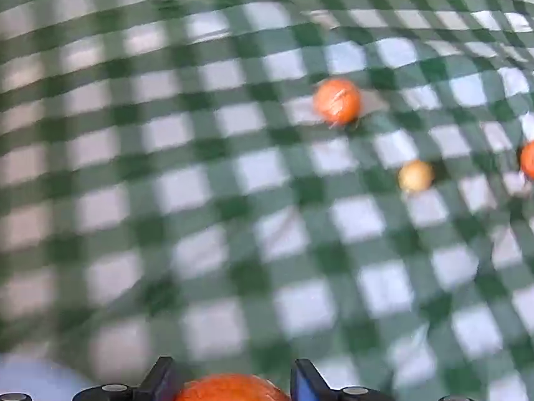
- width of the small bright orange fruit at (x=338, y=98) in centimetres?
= 4.0
